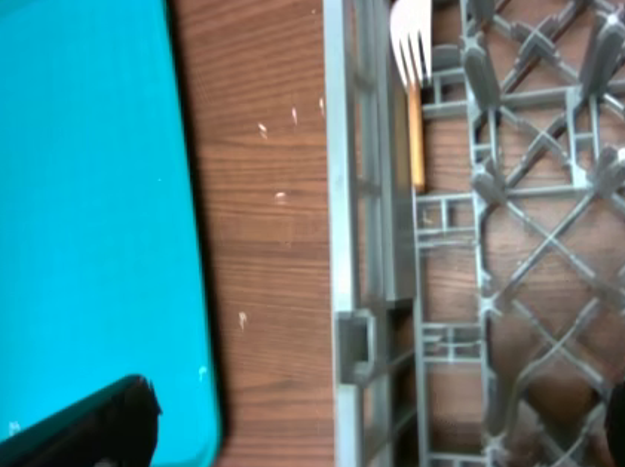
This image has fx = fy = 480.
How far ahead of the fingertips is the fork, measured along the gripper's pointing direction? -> 19.1 cm or so.
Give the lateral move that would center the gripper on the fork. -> Estimate: 1.3 cm right.
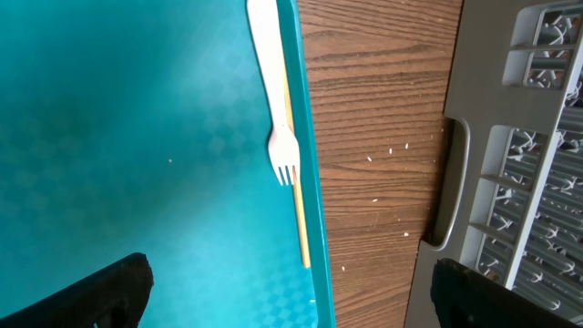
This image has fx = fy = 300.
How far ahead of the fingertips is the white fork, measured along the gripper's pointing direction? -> 16.0 cm or so.
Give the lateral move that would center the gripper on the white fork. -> Estimate: 0.5 cm left.
